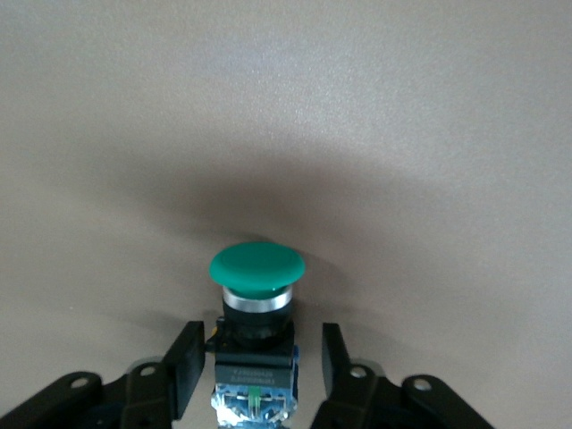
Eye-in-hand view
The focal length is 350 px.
Operator: Compared to 2 centimetres, is the green cap wider? (Y/N)
Robot: Y
